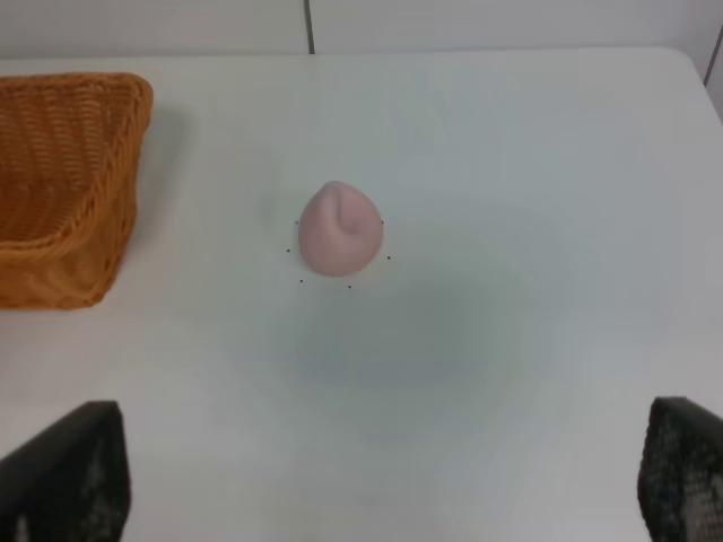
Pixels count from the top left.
Let me know whether pixel (379,97) is farther from the camera than 0.3 metres. True or false? -> true
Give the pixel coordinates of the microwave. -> I can't spot any microwave.
Where along the depth axis is the peach, counting from the camera, in m? -> 0.480 metres.
